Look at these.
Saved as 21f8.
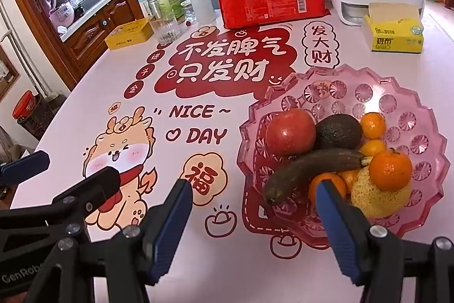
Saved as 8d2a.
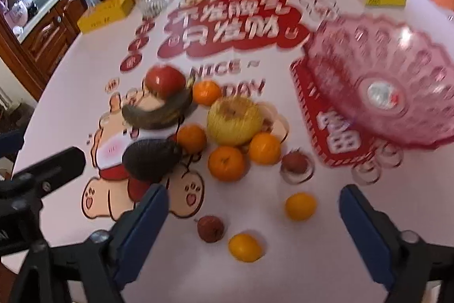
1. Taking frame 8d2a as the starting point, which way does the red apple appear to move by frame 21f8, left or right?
Right.
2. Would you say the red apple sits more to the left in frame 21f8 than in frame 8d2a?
No.
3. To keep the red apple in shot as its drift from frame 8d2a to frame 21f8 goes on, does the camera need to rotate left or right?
Right.
